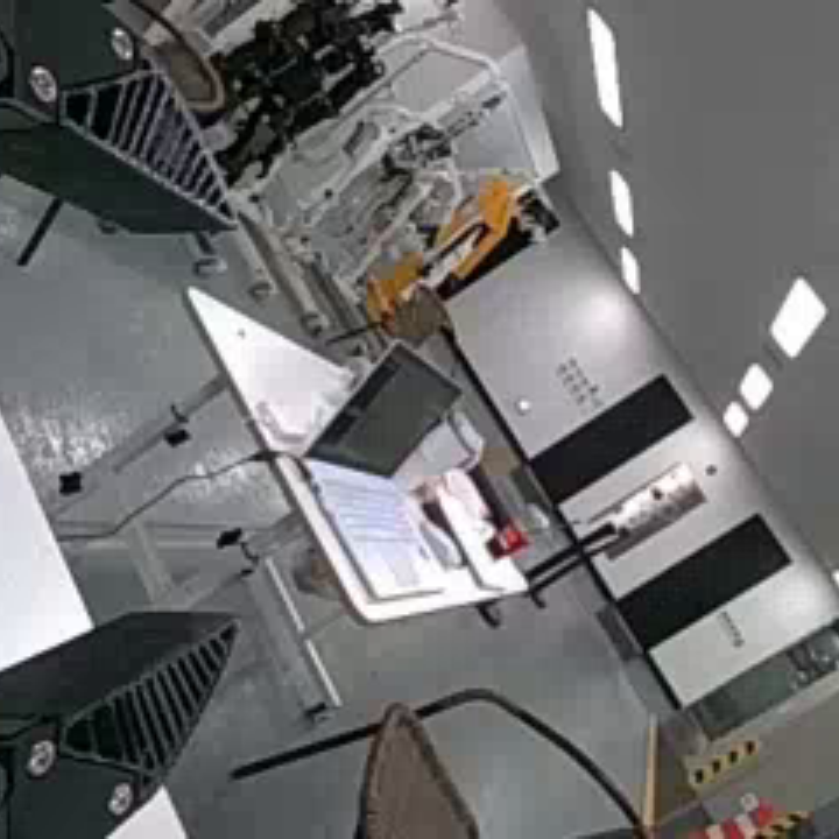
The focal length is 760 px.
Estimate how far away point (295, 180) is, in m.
5.197
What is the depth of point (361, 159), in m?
4.886
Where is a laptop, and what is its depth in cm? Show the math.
Position in the image: (389, 410)
Edges: (365, 583), (390, 354)
Apparent span = √((390 - 365)² + (583 - 354)²) = 230 px
True span ≈ 34.8 cm
Distance from the camera = focal length × true span / apparent span = 760 × 34.8 / 230 = 115.0 cm
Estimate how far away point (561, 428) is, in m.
9.071
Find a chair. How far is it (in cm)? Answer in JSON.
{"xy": [417, 788], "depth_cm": 150.3}
